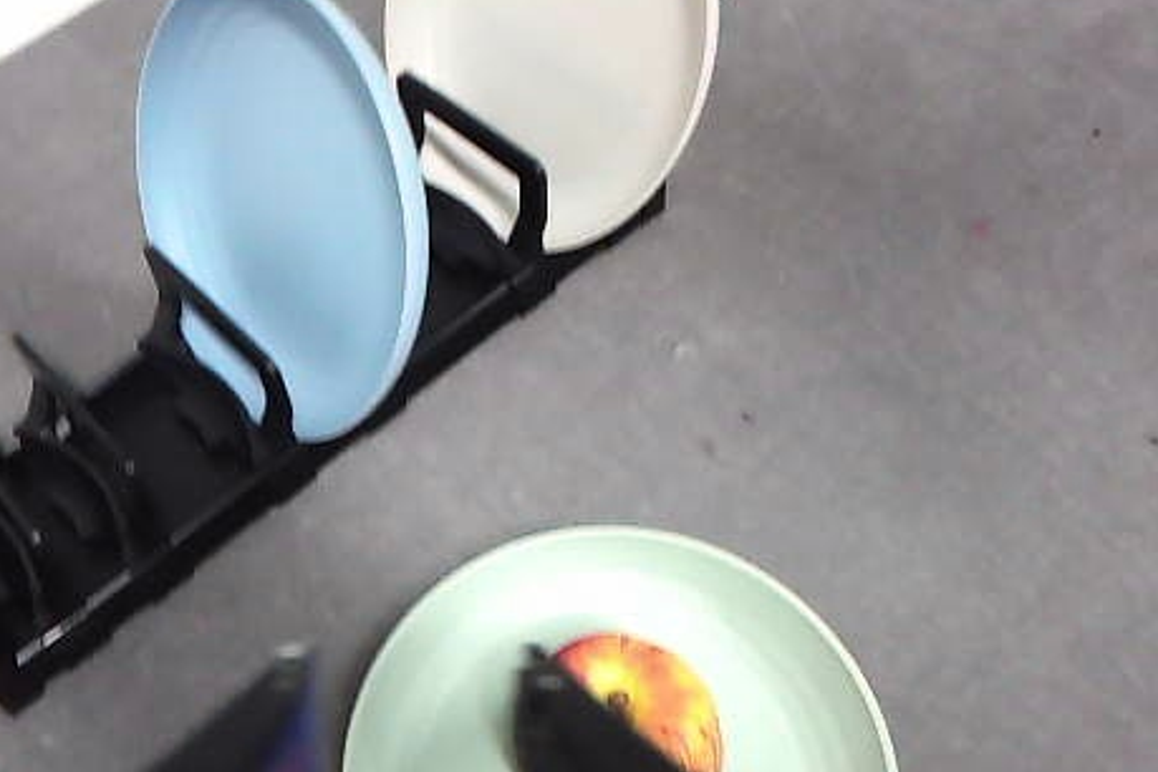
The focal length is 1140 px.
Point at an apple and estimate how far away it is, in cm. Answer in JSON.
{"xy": [654, 697], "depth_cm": 40.9}
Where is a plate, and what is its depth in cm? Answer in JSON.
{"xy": [775, 654], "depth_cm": 44.9}
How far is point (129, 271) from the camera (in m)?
0.640
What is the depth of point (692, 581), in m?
0.470
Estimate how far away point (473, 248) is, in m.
0.580
